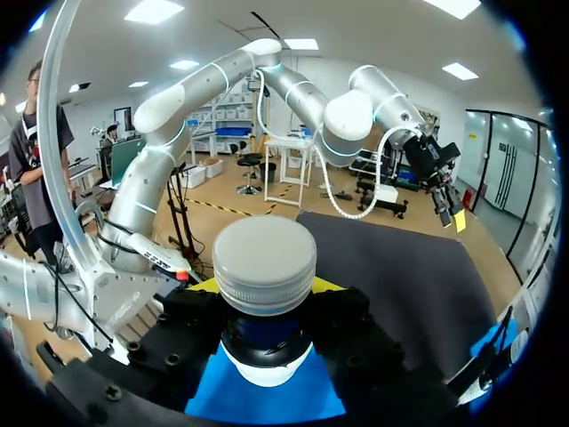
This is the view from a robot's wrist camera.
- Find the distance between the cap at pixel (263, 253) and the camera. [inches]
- Somewhere near 2.9 inches.
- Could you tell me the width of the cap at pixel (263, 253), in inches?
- My estimate is 1.6 inches.
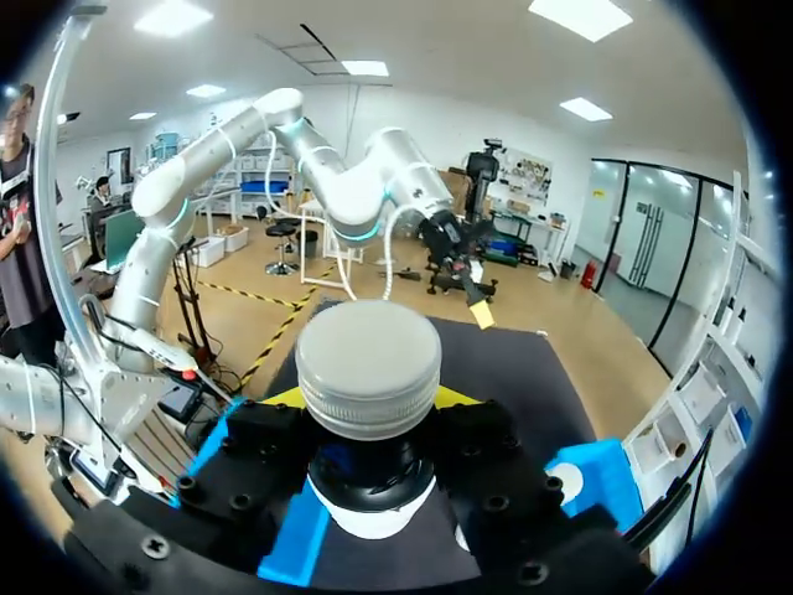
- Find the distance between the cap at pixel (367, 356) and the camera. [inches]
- Somewhere near 2.9 inches.
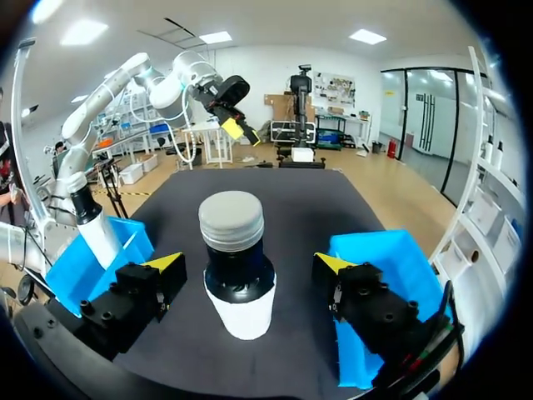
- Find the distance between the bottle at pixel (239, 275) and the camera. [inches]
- Somewhere near 4.3 inches.
